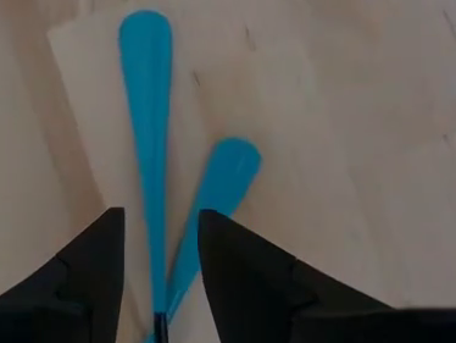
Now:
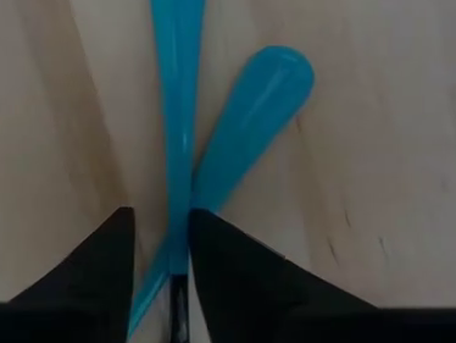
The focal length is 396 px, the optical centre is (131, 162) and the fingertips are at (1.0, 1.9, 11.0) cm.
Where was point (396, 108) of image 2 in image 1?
[312, 185]
